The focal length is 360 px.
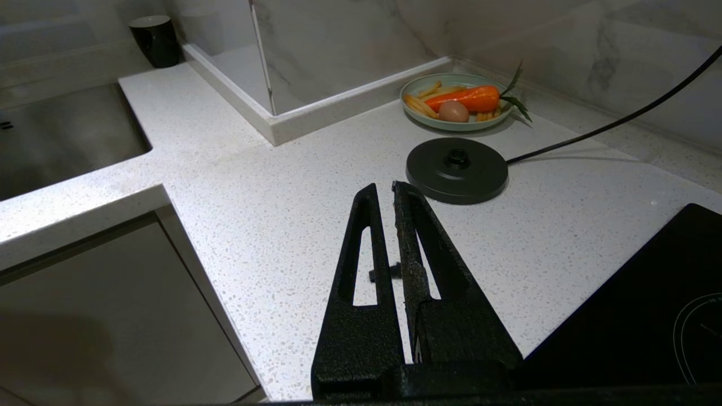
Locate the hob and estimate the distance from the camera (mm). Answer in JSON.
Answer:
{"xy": [648, 316], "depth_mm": 343}

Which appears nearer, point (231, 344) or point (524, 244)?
point (524, 244)

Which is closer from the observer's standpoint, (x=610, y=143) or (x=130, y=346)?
(x=610, y=143)

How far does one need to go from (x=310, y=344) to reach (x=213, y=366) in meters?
0.656

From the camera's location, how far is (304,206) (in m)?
0.481

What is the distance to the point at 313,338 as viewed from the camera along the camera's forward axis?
1.126ft

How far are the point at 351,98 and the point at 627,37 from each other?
0.415m

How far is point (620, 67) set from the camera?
524 millimetres

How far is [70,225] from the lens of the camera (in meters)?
0.491

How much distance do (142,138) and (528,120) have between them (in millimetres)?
709

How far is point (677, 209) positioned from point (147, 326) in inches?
33.90

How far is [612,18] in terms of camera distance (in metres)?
0.506

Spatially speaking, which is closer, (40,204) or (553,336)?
(553,336)

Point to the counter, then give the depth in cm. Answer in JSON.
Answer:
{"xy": [271, 213], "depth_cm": 47.2}

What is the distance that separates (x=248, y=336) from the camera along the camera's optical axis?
34.7 centimetres

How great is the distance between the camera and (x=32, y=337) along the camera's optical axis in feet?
1.837

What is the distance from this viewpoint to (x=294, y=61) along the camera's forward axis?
21.78 inches

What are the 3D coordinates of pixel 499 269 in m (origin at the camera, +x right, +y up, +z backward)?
(0.147, -0.069, -0.393)

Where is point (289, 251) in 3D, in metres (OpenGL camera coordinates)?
(-0.086, -0.053, -0.425)
